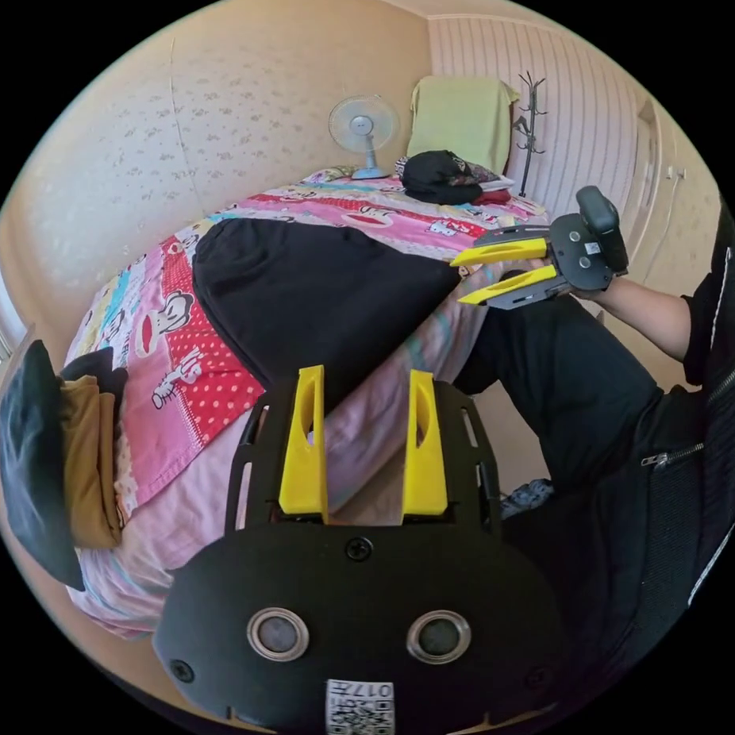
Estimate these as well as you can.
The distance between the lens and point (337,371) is 29 cm.
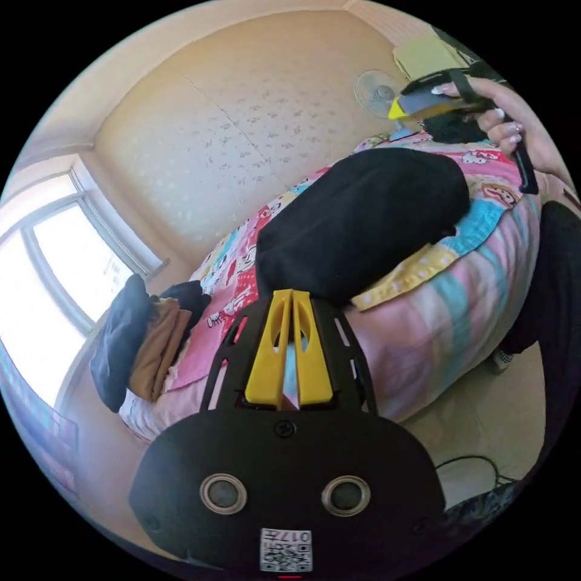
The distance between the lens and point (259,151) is 127 cm.
